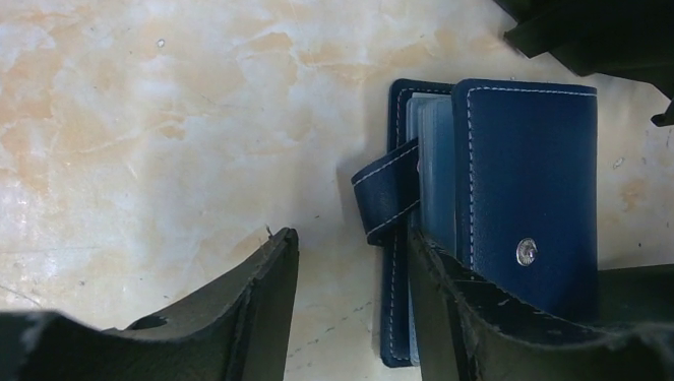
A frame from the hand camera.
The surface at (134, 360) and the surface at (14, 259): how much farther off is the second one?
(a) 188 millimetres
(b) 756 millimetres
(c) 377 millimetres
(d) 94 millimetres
d
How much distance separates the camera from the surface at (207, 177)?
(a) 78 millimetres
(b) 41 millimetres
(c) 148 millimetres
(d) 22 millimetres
c
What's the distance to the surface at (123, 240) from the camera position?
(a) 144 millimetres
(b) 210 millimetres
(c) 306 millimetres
a
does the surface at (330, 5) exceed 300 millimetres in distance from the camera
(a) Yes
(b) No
b
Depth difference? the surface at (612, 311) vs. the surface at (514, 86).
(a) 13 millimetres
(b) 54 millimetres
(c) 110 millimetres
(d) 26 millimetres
d
